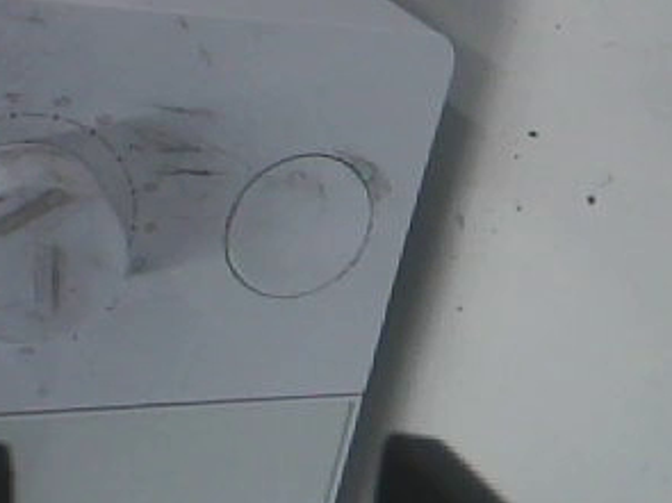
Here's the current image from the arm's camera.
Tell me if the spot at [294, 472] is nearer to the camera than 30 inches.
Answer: yes
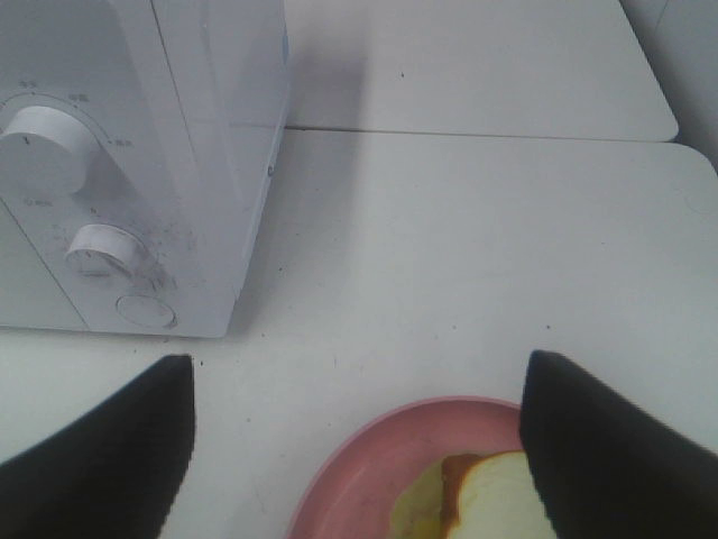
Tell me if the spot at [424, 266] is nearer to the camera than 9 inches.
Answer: no
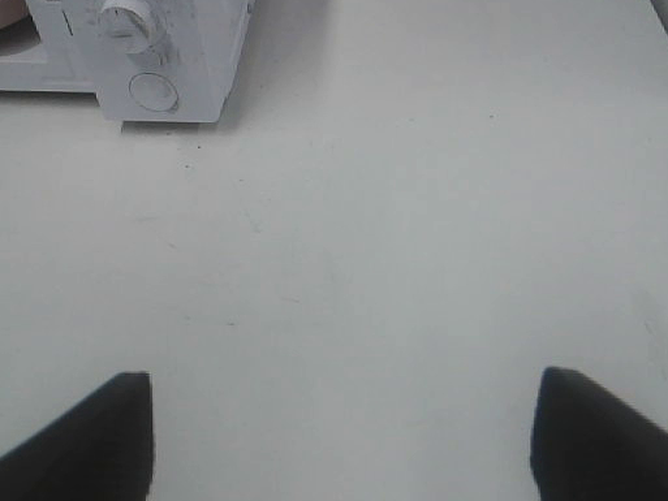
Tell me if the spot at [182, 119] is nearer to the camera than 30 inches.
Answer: yes
